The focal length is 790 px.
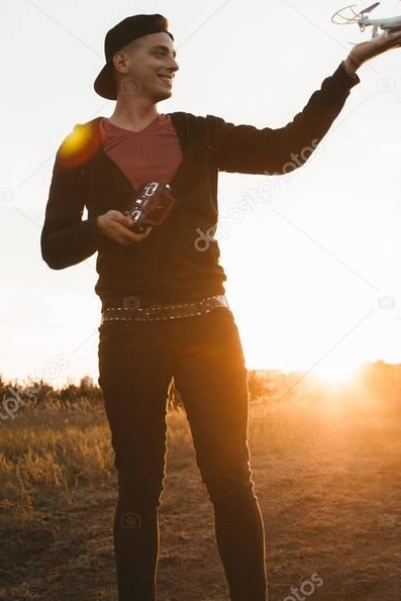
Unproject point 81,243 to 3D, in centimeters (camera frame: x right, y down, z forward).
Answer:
(-43, -20, 286)

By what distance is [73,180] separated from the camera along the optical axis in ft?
10.1

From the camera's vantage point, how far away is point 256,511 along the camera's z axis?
2.96 meters

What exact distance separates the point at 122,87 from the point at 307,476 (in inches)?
151

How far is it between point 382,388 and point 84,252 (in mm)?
16467

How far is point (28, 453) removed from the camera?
239 inches

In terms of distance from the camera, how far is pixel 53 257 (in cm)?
296

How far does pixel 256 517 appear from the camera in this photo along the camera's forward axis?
9.65ft

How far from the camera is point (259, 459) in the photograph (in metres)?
6.82

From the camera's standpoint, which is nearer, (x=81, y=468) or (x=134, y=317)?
(x=134, y=317)

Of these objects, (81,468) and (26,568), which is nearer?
(26,568)

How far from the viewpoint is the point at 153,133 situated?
10.1ft

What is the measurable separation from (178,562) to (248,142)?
2.39 metres

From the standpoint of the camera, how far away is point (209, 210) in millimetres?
3066

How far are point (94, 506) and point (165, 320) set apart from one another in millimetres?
2821

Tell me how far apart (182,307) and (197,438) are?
490mm

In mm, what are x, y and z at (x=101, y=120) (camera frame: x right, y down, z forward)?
(-393, -714, 3121)

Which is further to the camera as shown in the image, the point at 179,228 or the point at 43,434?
the point at 43,434

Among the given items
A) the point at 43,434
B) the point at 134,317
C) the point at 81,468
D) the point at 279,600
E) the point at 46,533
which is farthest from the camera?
the point at 43,434

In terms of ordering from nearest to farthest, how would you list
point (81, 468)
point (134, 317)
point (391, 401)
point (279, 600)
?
point (134, 317) < point (279, 600) < point (81, 468) < point (391, 401)

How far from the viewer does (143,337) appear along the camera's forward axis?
9.45ft

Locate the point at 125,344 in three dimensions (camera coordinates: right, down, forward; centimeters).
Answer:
(-27, 16, 289)

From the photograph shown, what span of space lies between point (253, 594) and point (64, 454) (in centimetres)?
393
